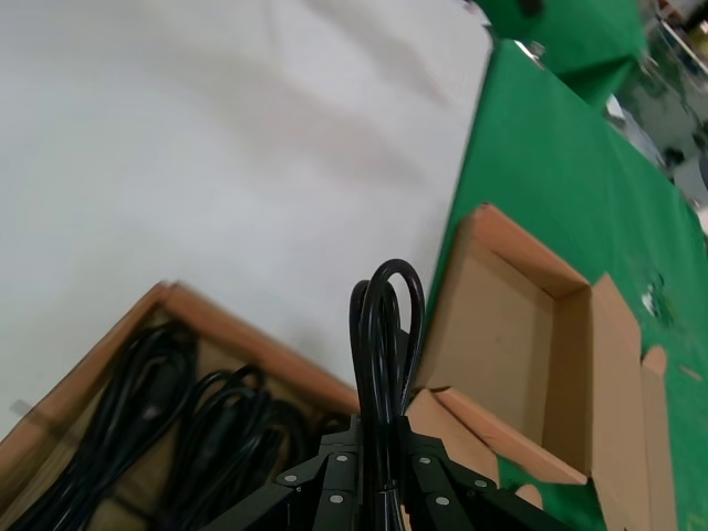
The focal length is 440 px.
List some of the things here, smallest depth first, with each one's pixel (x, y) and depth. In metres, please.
1. open cardboard box: [37, 450]; 0.229 m
2. open cardboard box: [540, 362]; 0.509 m

